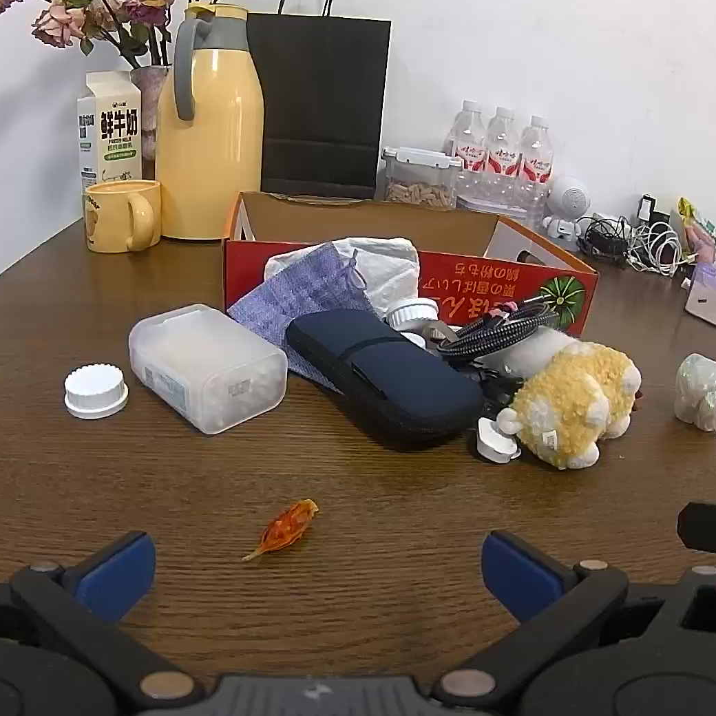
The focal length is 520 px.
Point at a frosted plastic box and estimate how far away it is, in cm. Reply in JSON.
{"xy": [213, 369], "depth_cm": 27.2}
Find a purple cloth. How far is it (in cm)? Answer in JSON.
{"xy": [321, 282], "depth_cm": 36.4}
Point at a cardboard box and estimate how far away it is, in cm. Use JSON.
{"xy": [478, 260], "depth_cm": 38.6}
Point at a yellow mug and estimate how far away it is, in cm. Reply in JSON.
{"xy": [122, 213], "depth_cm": 53.1}
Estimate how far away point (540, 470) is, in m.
0.28
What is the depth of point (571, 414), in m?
0.26
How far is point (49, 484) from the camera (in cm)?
23.7
